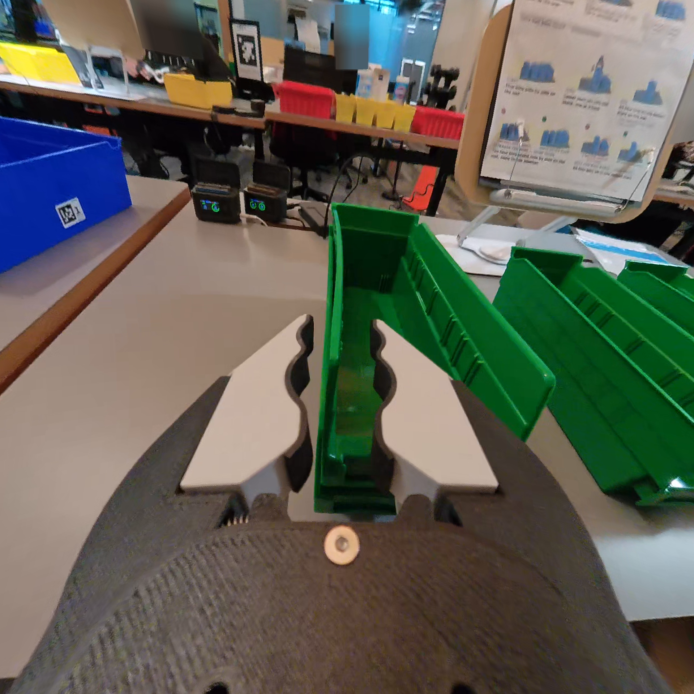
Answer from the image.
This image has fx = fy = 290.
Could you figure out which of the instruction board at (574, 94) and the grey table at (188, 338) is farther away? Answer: That's the instruction board.
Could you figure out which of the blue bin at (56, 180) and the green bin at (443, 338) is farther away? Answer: That's the blue bin.
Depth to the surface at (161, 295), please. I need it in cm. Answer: 37.0 centimeters or so.
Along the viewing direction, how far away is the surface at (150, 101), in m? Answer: Around 1.392 meters.
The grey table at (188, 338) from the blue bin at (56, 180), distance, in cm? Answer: ~29.7 centimeters
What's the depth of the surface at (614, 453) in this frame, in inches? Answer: Its depth is about 9.8 inches.
